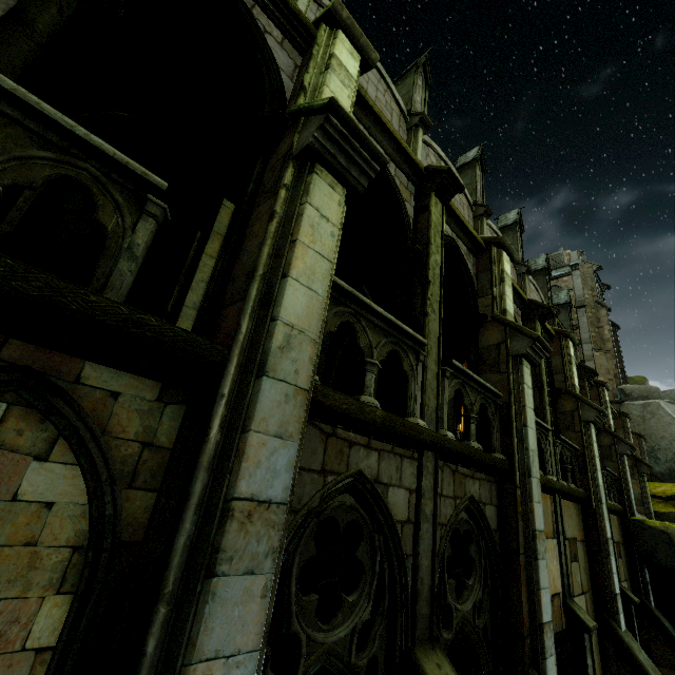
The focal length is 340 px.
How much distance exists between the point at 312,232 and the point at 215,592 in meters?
2.94

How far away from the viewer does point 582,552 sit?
9328mm

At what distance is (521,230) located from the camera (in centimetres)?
2302

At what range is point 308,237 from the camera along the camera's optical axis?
3.28 metres

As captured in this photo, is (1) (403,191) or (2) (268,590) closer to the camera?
(2) (268,590)

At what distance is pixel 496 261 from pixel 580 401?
20.4ft

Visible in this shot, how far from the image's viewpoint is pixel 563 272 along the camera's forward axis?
34312 millimetres

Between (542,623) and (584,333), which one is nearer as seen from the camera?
(542,623)

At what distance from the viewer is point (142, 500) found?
7.83 feet

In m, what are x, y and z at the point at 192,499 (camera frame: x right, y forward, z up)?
(-0.97, 2.26, -1.09)

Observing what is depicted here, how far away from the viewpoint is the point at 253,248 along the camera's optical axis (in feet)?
11.3

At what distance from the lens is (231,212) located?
6.41m

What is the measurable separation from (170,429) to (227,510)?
0.79 m

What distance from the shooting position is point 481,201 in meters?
18.3

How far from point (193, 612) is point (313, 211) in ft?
10.8

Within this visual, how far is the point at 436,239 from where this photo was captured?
6.45m

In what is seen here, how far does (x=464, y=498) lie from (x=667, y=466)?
27851mm

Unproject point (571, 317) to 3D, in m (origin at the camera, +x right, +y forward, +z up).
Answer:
(20.72, 29.94, 1.73)

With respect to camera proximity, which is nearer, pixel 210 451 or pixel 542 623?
pixel 210 451

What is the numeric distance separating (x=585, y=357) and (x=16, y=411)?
3669cm

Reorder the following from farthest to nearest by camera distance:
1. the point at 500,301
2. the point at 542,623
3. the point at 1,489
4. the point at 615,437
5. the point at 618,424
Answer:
the point at 618,424 → the point at 615,437 → the point at 500,301 → the point at 542,623 → the point at 1,489

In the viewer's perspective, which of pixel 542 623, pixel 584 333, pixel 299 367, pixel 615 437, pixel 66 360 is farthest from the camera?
pixel 584 333

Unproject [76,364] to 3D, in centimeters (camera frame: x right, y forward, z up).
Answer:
(-176, 227, -18)
